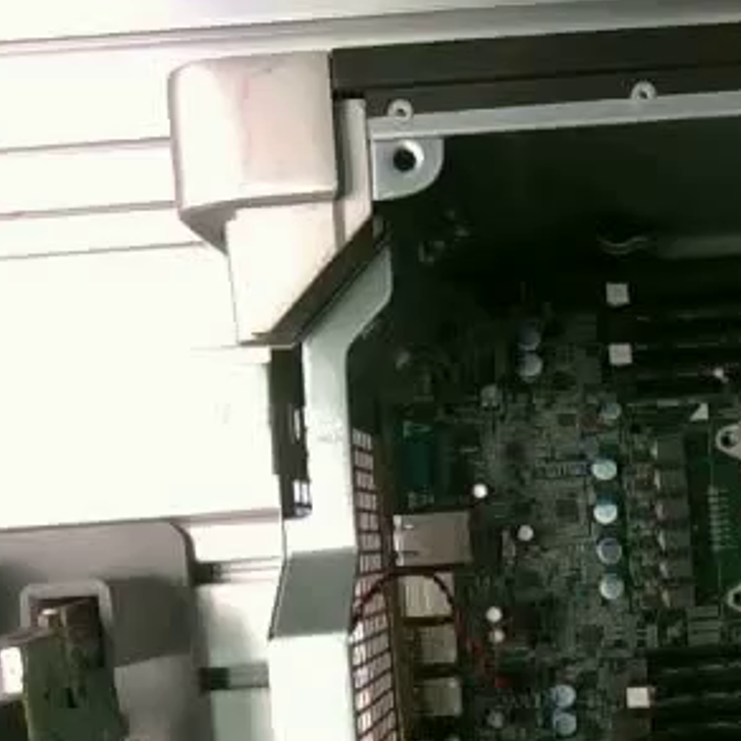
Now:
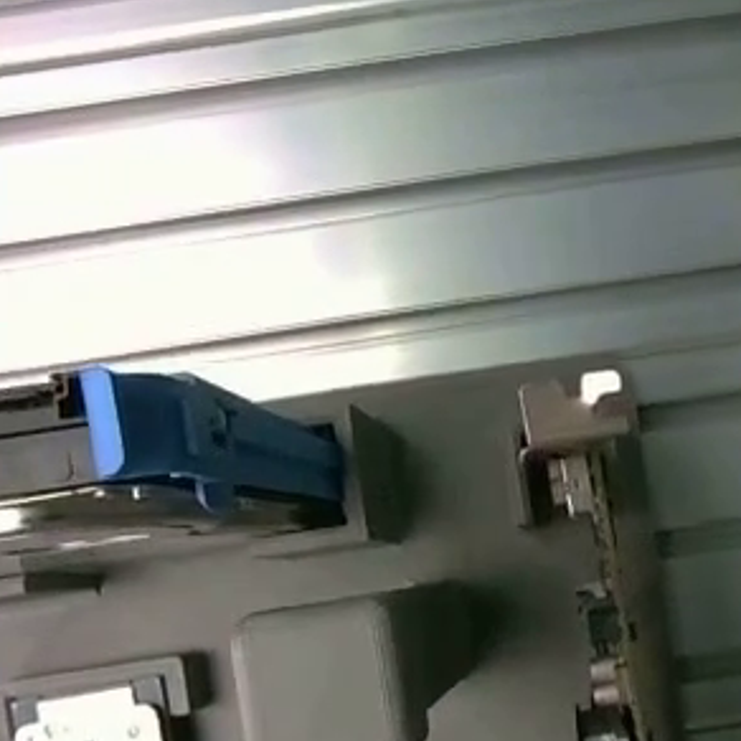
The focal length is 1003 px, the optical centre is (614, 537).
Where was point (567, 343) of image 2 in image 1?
[136, 506]
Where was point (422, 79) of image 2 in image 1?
[32, 273]
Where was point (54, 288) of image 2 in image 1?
out of view
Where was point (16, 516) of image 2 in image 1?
out of view
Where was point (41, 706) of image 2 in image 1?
out of view
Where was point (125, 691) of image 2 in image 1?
out of view
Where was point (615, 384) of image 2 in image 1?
out of view
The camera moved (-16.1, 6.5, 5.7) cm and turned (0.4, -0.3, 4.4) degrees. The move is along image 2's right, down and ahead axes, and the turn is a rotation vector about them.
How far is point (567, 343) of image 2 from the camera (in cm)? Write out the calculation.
Match in image 1: (136, 506)
Lens distortion: small
With the camera's turn undone = (136, 506) rotated by (-0.4, 0.3, -4.4) degrees = (142, 550)
Disparity in x = 142 - 567 = -425 px
Pixels from centre = 142 - 614 = -472 px
Depth = (focal length * move right - pixels from centre * move ahead) / disparity = (1003 * (-16.1) - (-472) * 5.7) / (-425) = (-16148.3 - (-2690.4)) / (-425) = -13457.9 / (-425) = 31.7 cm
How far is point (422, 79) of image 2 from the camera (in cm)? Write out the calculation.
Match in image 1: (32, 273)
Lens distortion: too large to triangulate
Depth by eye ≈ 31.2 cm
